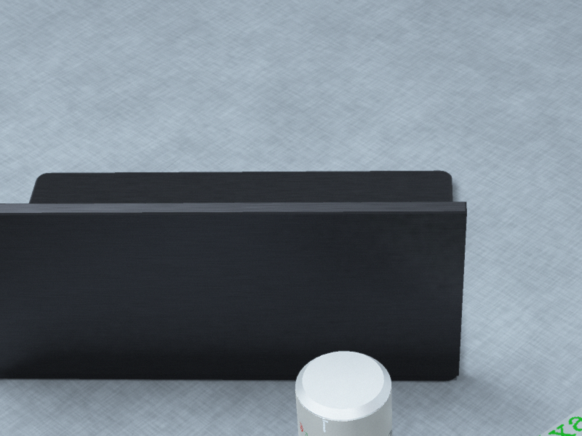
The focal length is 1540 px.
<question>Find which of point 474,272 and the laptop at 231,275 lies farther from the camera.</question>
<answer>point 474,272</answer>
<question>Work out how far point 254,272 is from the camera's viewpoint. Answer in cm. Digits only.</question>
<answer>91.9</answer>
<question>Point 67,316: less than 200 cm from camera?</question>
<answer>yes</answer>
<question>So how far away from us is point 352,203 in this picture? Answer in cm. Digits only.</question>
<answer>86.3</answer>
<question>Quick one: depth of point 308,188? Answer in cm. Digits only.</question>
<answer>118.4</answer>
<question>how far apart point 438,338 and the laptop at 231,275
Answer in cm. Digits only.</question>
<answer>14.8</answer>
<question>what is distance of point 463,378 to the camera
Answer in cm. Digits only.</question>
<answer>103.2</answer>
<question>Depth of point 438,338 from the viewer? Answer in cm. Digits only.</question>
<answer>98.1</answer>
